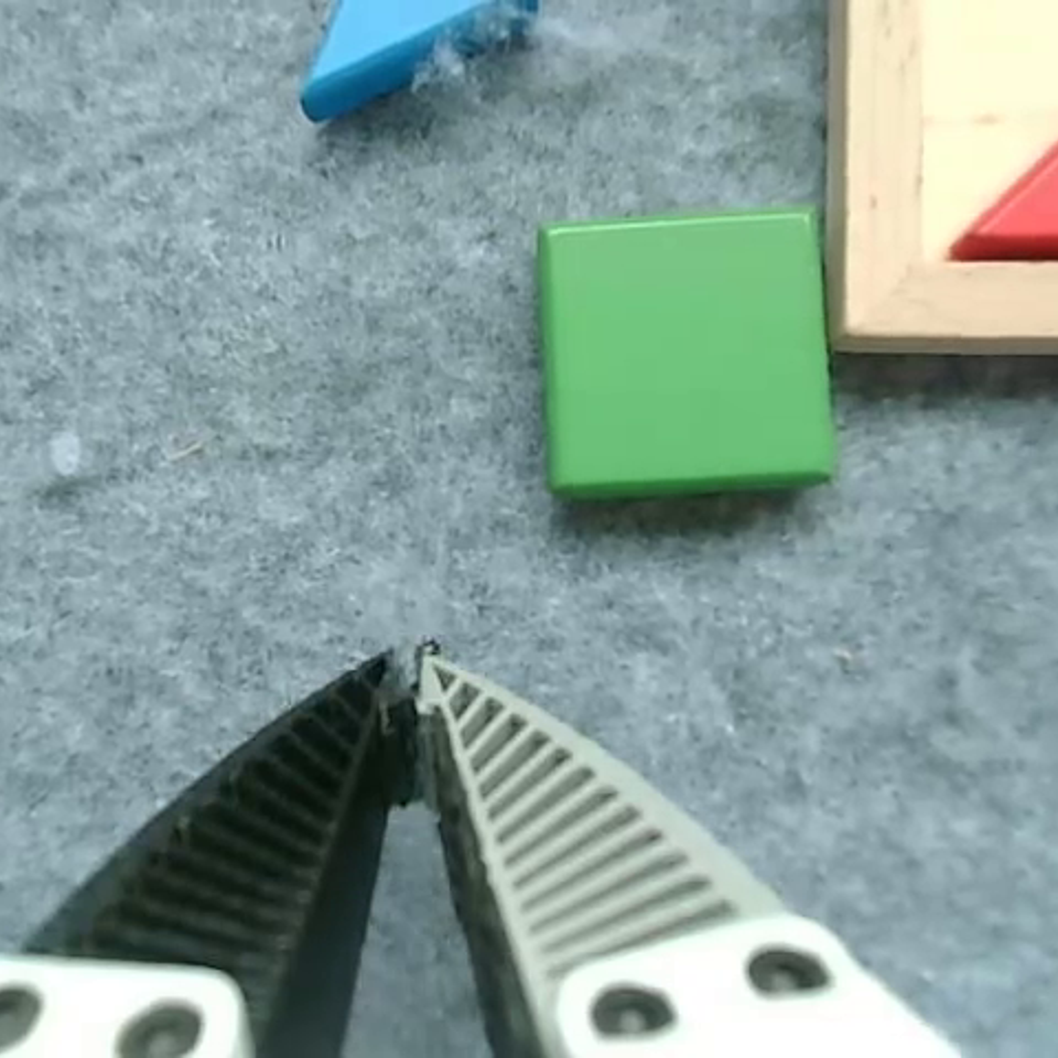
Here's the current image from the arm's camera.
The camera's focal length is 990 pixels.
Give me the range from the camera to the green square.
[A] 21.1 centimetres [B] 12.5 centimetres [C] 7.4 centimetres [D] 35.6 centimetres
B
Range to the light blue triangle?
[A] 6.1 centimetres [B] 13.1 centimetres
B
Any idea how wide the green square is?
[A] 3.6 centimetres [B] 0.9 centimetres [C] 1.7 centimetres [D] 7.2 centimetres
A
